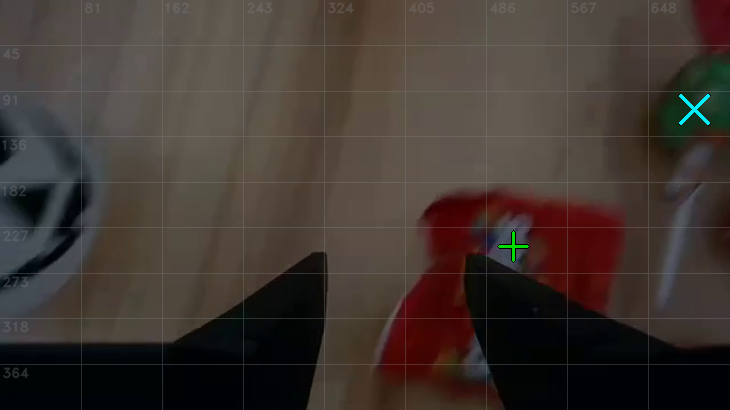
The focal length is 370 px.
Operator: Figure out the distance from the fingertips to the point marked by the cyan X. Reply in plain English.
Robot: The gap is 0.113 m.
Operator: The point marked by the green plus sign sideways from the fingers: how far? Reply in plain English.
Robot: Just about 0.041 m right.
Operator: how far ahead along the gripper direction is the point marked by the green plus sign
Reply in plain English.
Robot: 0.020 m along the approach axis.
